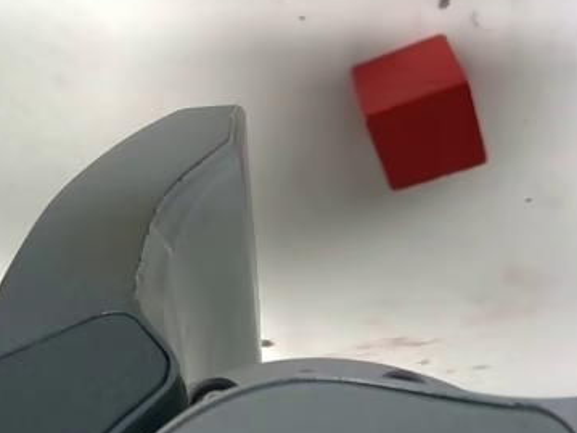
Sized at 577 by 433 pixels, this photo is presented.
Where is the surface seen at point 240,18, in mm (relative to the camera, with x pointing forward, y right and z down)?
(247, -19, -80)

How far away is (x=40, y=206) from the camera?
1.004ft

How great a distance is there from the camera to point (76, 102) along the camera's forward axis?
0.27m

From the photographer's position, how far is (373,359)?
39.5 centimetres

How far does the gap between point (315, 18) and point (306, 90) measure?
0.109ft

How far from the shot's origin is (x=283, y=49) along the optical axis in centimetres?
25.6

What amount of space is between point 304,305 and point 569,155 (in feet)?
0.52

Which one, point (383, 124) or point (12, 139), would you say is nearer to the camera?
point (383, 124)

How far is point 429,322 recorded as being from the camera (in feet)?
1.23

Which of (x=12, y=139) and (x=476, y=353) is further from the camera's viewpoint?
(x=476, y=353)

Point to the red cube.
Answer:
(418, 108)

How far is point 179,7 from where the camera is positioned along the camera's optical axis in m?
0.24

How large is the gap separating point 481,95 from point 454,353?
0.18m

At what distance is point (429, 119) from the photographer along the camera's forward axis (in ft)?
0.78

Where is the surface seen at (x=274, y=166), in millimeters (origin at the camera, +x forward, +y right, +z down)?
(296, -7, -24)

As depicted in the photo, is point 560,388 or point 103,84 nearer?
point 103,84

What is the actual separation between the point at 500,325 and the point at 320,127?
0.18 meters

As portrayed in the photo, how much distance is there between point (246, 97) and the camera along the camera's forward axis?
0.27 meters
